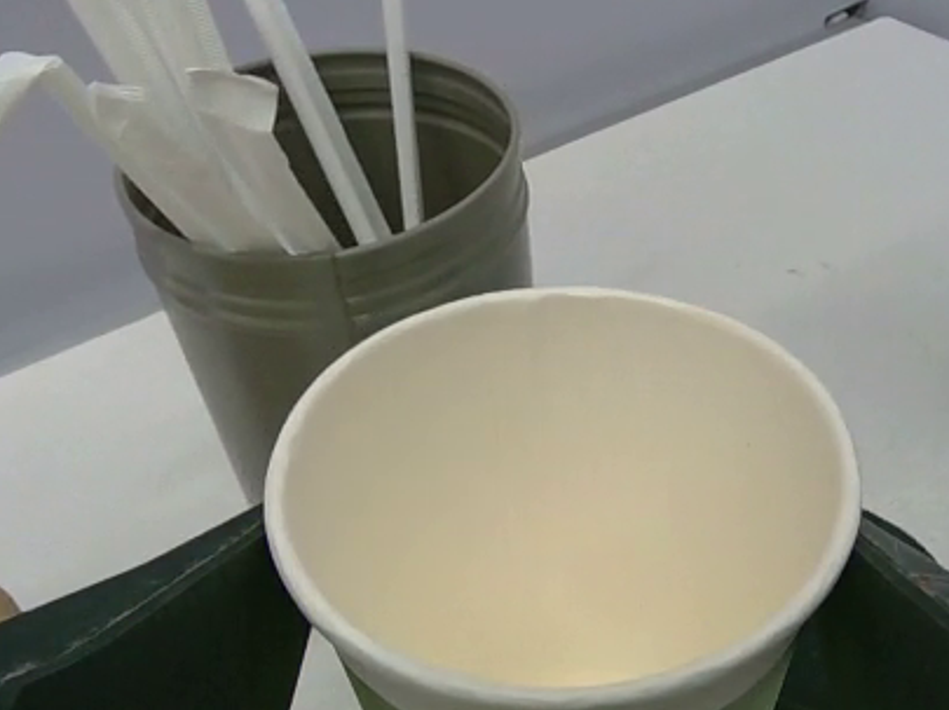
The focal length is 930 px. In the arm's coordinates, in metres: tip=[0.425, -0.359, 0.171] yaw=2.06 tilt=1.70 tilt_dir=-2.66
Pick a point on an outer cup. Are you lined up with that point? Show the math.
Outer cup: pixel (563, 509)
Where the gripper would land if lowered vertically: (569, 678)
Gap right in the image ≈ -0.001 m
Gap up in the image ≈ 0.020 m
Image right, in the arm's axes = (cos(yaw), sin(yaw)) = (cos(2.06), sin(2.06)) = (-0.470, 0.883)
Image up, in the arm's axes = (-sin(yaw), cos(yaw)) = (-0.883, -0.470)
Move = gap right × image right + gap up × image up = -0.001 × (-0.470, 0.883) + 0.020 × (-0.883, -0.470) = (-0.017, -0.010) m
New position = tip + move = (0.425, -0.359) + (-0.017, -0.010) = (0.408, -0.369) m
Length of the move = √((-0.017)² + (-0.010)²) = 0.01972 m
Lined up (within 0.02 m)? 0.01972 < 0.02, so yes
